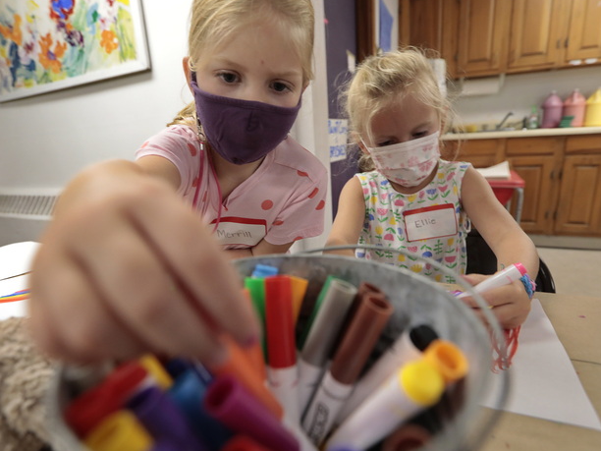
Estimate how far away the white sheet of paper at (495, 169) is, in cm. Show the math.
Endpoints: (478, 171), (509, 163)
Physical size ≈ 13.9 cm
Size in pixels = √((509 − 478)² + (171 − 163)²) = 32 px
Focal length ≈ 360 px
Depth = focal length × physical size / size in pixels = 360 × 13.9 / 32 = 156.4 cm
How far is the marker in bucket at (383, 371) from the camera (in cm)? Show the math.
Endpoints: (334, 423), (437, 335)
Physical size ≈ 8.2 cm
Size in pixels = √((437 − 334)² + (423 − 335)²) = 135 px
Depth = focal length × physical size / size in pixels = 360 × 8.2 / 135 = 21.9 cm
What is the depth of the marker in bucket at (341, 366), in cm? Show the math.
Endpoints: (380, 291), (312, 442)
Physical size ≈ 9.9 cm
Size in pixels = √((380 − 312)² + (442 − 291)²) = 166 px
Depth = focal length × physical size / size in pixels = 360 × 9.9 / 166 = 21.5 cm
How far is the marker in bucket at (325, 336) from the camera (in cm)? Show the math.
Endpoints: (350, 283), (298, 410)
Physical size ≈ 8.9 cm
Size in pixels = √((350 − 298)² + (410 − 283)²) = 137 px
Depth = focal length × physical size / size in pixels = 360 × 8.9 / 137 = 23.4 cm
